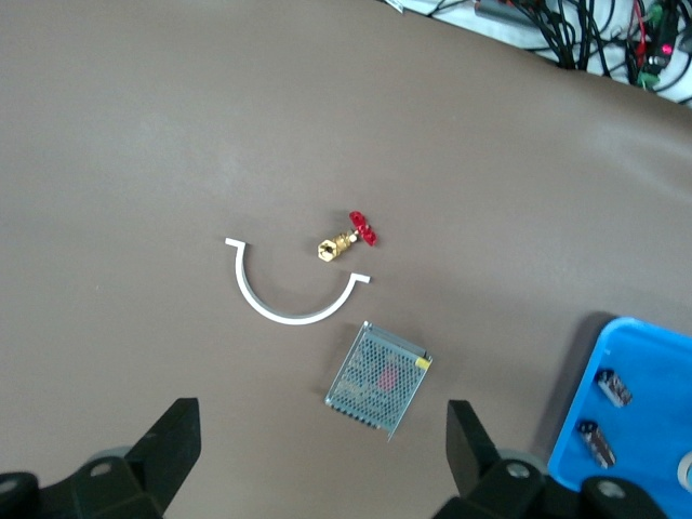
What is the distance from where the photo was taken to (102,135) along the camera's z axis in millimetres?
556

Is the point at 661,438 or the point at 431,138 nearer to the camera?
the point at 431,138

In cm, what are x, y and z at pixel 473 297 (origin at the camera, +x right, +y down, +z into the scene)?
(17.4, 4.8, 59.1)

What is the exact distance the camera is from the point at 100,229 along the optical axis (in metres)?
0.567

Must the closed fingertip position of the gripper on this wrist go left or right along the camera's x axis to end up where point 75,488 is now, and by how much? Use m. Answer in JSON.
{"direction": "left", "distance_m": 0.054}

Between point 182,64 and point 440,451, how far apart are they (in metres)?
0.648

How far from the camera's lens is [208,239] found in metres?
0.572

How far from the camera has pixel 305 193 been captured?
57.0 cm

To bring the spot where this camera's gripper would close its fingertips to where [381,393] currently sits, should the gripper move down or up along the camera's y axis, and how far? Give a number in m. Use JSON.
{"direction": "down", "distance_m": 0.111}

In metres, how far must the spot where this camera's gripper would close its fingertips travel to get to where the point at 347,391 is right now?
0.420

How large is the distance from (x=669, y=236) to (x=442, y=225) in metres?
0.327

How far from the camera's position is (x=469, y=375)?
0.601 meters

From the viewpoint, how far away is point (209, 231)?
0.571 meters

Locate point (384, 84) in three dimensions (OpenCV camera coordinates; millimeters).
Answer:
(47, -240, 560)

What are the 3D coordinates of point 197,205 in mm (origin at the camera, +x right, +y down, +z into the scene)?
(-206, -79, 568)

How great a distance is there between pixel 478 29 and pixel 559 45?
0.107 m

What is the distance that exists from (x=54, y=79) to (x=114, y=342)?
359mm

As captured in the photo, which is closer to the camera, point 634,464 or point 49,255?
point 49,255

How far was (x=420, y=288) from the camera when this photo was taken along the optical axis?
587mm

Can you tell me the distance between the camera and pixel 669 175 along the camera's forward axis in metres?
0.582

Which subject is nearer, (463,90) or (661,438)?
(463,90)

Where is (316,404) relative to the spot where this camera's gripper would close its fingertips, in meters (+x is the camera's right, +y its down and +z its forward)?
(-0.037, 0.139, 0.434)

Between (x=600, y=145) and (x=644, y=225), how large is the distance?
0.131 meters

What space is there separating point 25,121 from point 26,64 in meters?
0.073

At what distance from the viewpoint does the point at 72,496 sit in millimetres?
97
